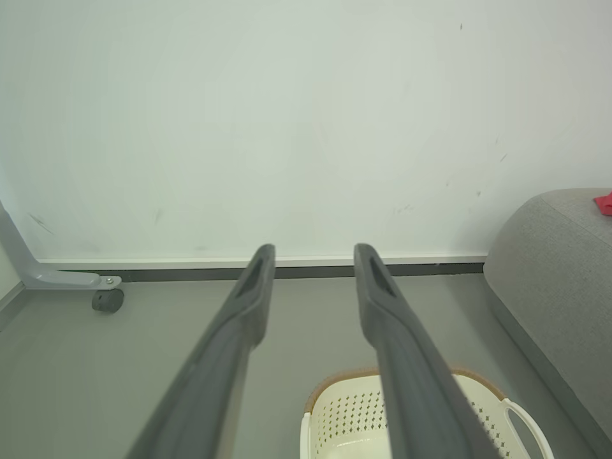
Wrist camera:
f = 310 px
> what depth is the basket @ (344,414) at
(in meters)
Estimated at 0.472 meters.
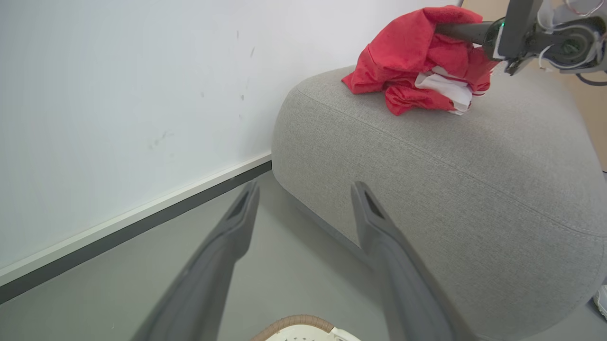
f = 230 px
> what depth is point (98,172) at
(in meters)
Estimated at 0.380 meters.
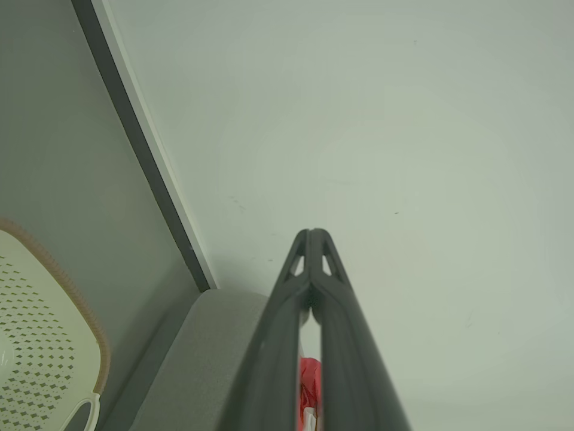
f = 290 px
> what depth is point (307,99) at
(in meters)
Estimated at 0.562 meters.
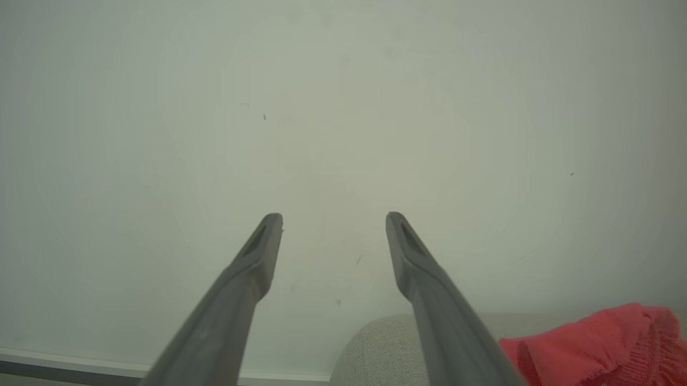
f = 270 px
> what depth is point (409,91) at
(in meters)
Estimated at 0.426 meters.
